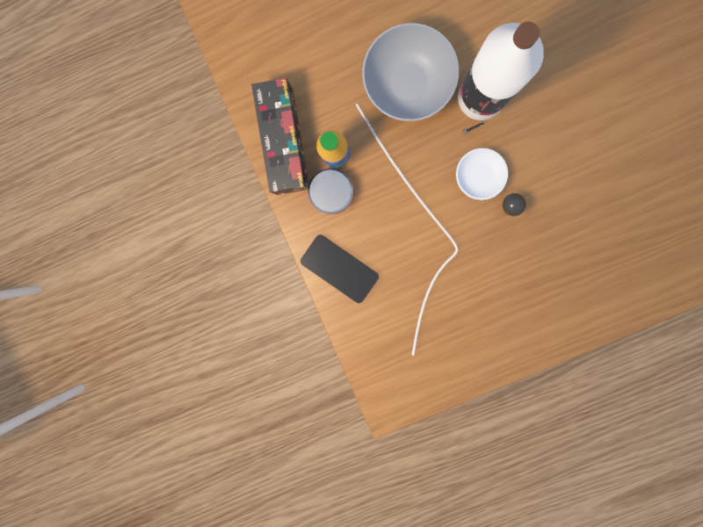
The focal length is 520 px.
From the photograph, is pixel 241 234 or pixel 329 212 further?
pixel 241 234

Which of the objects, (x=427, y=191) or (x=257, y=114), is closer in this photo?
(x=257, y=114)

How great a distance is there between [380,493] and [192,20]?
1.551 m

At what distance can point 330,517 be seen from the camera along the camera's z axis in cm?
182.4

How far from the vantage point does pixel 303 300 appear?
5.856 feet

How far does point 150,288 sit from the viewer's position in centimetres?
181.3

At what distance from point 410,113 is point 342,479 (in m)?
1.337

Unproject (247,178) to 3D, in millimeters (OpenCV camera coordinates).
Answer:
(-353, -288, 1772)

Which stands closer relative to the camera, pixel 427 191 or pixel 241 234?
pixel 427 191

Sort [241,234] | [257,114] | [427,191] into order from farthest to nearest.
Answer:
[241,234]
[427,191]
[257,114]

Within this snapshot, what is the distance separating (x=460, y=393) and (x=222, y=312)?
1028mm

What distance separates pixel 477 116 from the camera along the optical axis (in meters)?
0.958

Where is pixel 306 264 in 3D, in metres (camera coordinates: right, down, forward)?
(-0.087, 0.003, 1.010)

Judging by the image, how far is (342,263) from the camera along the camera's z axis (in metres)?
1.006

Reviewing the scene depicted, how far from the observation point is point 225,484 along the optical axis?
6.031 feet

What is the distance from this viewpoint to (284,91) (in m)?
0.931

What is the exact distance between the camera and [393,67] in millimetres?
982

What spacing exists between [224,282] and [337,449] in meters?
0.695

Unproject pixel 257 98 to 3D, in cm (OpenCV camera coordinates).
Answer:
(-16.7, -29.5, 93.4)

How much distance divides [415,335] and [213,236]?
3.304ft

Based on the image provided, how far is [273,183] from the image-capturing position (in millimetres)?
941

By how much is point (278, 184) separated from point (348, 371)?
1.261 ft

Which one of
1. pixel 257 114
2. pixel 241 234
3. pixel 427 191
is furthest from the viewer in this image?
pixel 241 234
